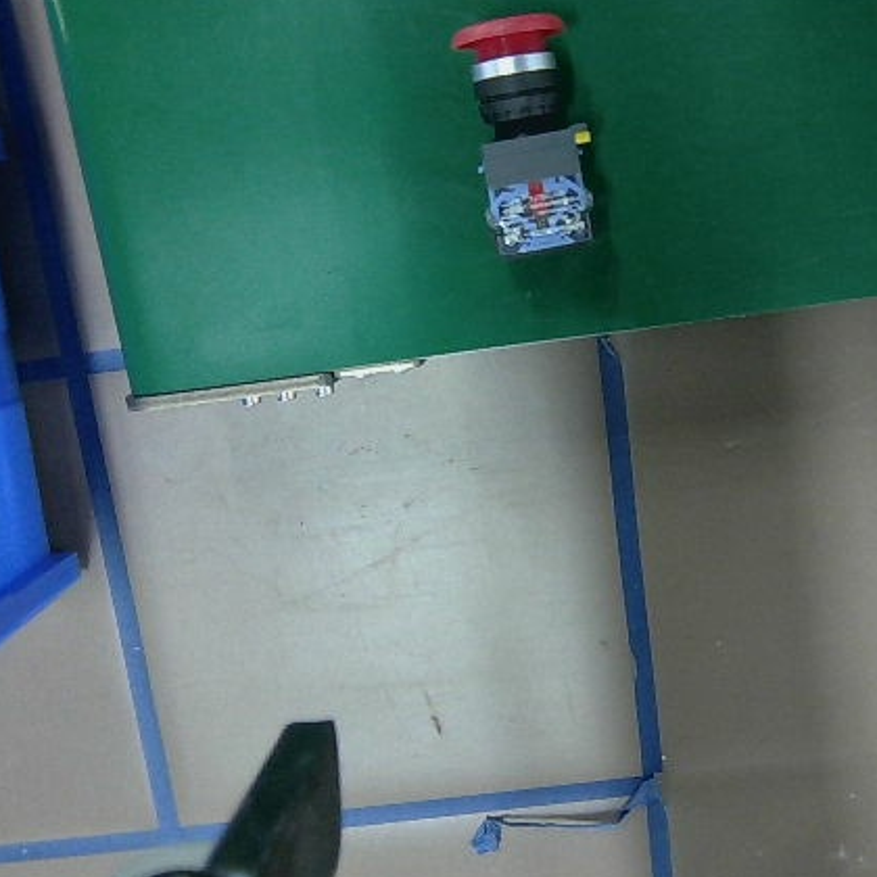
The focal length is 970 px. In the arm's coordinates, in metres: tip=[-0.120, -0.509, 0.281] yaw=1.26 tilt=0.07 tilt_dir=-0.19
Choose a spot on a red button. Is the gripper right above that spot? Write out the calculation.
Red button: at (518, 149)
Going straight down, the gripper lands at: (589, 411)
Offset right in the image ≈ -0.026 m
Offset up in the image ≈ 0.110 m
Image right, in the arm's axes = (cos(yaw), sin(yaw)) = (cos(1.26), sin(1.26)) = (0.306, 0.952)
Image up, in the arm's axes = (-sin(yaw), cos(yaw)) = (-0.952, 0.306)
Move = offset right * image right + offset up * image up = -0.026 * (0.306, 0.952) + 0.110 * (-0.952, 0.306) = (-0.113, 0.009) m
New position = tip + move = (-0.120, -0.509) + (-0.113, 0.009) = (-0.233, -0.500) m
Distance to move = sqrt((-0.113)^2 + 0.009^2) = 0.113 m
Lined up (within 0.02 m)? 0.113 >= 0.02, so no
